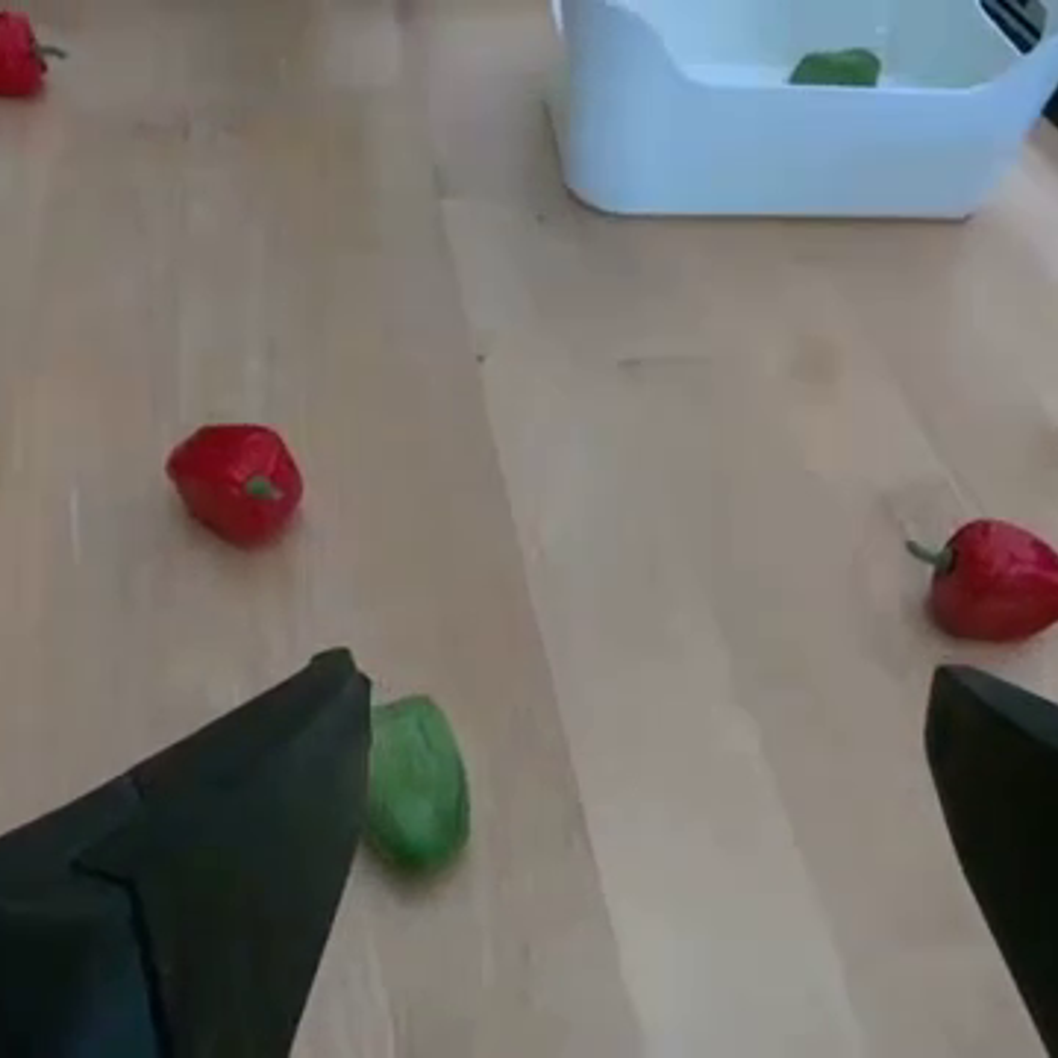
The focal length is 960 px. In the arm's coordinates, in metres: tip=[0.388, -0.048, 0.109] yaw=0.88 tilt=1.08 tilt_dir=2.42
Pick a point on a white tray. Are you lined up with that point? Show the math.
White tray: at (692, 133)
Going straight down, the gripper lands at: (603, 991)
Offset right in the picture ≈ 0.034 m
Offset up in the picture ≈ 0.275 m
Picture right, in the arm's axes = (cos(yaw), sin(yaw)) = (cos(0.88), sin(0.88)) = (0.637, 0.771)
Picture up, in the arm's axes = (-sin(yaw), cos(yaw)) = (-0.771, 0.637)
Move = offset right × picture right + offset up × picture up = 0.034 × (0.637, 0.771) + 0.275 × (-0.771, 0.637) = (-0.190, 0.201) m
New position = tip + move = (0.388, -0.048) + (-0.190, 0.201) = (0.198, 0.153) m
Distance to move = √((-0.190)² + 0.201²) = 0.277 m
Lined up (within 0.02 m)? 0.277 ≥ 0.02, so no
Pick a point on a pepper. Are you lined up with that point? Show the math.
Pepper: at (1003, 589)
Going straight down, the gripper lands at: (603, 991)
Offset right in the picture ≈ 0.105 m
Offset up in the picture ≈ 0.093 m
Picture right, in the arm's axes = (cos(yaw), sin(yaw)) = (cos(0.88), sin(0.88)) = (0.637, 0.771)
Picture up, in the arm's axes = (-sin(yaw), cos(yaw)) = (-0.771, 0.637)
Move = offset right × picture right + offset up × picture up = 0.105 × (0.637, 0.771) + 0.093 × (-0.771, 0.637) = (-0.005, 0.140) m
New position = tip + move = (0.388, -0.048) + (-0.005, 0.140) = (0.383, 0.092) m
Distance to move = √((-0.005)² + 0.140²) = 0.140 m
Lined up (within 0.02 m)? 0.140 ≥ 0.02, so no
